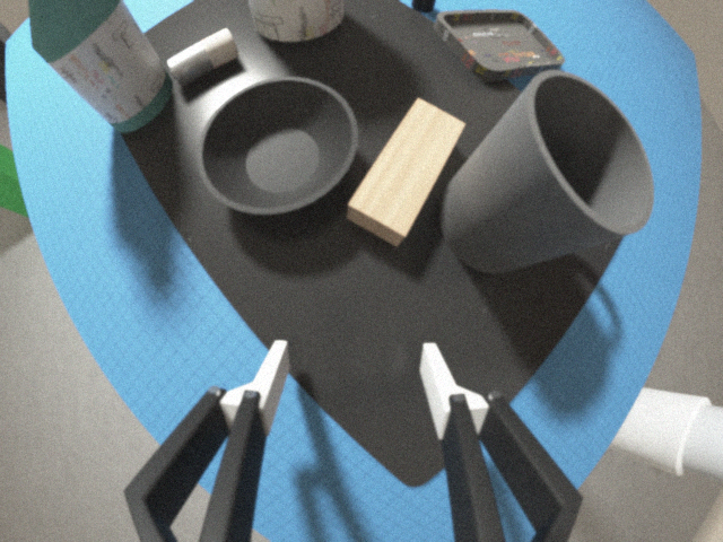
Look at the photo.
What is the true 3D distance from the bowl seen at x=277, y=145 to the battery seen at x=203, y=57?
a) 48 millimetres
b) 401 millimetres
c) 198 millimetres
d) 97 millimetres
Answer: d)
Q: distance between the mug seen at x=530, y=193 and the block seen at x=404, y=173?
a) 77 millimetres
b) 161 millimetres
Answer: a)
Estimate depth: the mug seen at x=530, y=193.
a) 19 millimetres
b) 42 millimetres
c) 92 millimetres
d) 201 millimetres
Answer: c)
Does the bowl seen at x=277, y=145 lie beyond 70 millimetres of the camera?
a) Yes
b) No
Answer: a)
Can you tell how far the bottle seen at x=107, y=64 is from the camera?
a) 110 millimetres
b) 52 millimetres
c) 234 millimetres
Answer: a)
